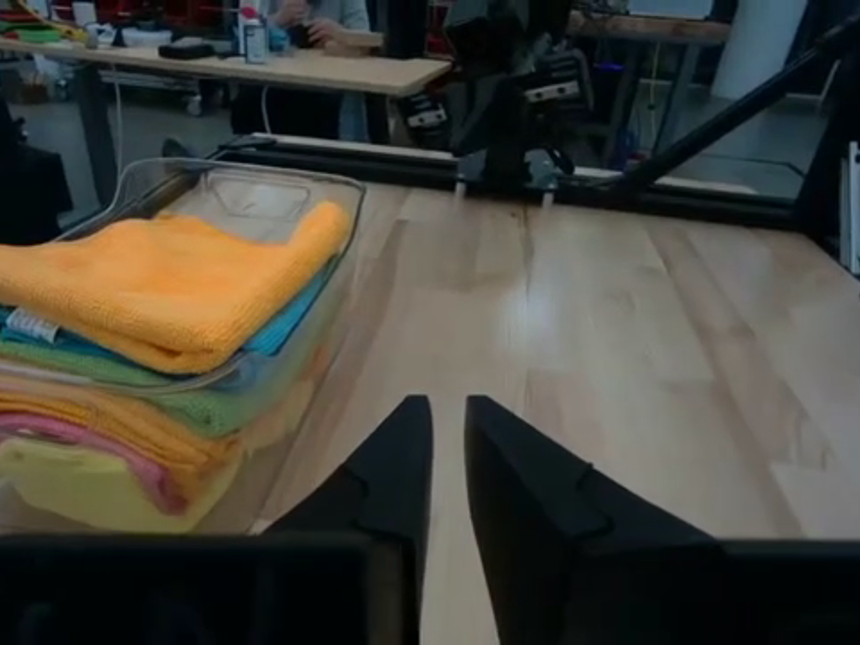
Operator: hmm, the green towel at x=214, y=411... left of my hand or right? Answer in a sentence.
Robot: To reach the green towel at x=214, y=411, the hand has to go left.
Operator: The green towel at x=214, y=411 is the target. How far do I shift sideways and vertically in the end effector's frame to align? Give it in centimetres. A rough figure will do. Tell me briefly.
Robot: Shift 8 cm to the left and 5 cm down.
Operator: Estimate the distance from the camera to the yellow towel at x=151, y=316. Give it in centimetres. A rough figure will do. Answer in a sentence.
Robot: The camera is separated from the yellow towel at x=151, y=316 by 22 cm.
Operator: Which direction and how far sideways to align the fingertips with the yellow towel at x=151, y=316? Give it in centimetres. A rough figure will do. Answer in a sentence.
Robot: Seen from the wrist camera, the yellow towel at x=151, y=316 is offset from the fingertips by 11 cm to the left.
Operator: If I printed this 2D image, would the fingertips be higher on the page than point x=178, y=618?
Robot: Yes.
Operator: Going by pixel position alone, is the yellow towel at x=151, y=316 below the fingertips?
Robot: No.
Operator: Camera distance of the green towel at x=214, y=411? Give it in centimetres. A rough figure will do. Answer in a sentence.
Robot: The green towel at x=214, y=411 appears at a camera distance of 23 cm.
